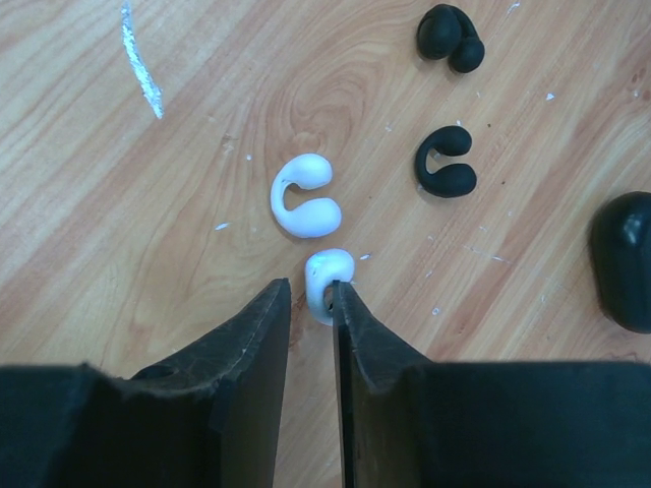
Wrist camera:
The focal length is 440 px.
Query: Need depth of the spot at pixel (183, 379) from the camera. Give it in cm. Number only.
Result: 7.0
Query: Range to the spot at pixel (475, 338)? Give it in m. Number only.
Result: 0.188
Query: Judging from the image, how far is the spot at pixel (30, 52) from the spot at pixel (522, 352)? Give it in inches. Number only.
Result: 8.5
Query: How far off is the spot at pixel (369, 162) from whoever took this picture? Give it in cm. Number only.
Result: 16.2
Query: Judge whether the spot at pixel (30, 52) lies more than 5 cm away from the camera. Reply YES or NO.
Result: YES
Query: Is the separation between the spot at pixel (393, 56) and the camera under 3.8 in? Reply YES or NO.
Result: NO
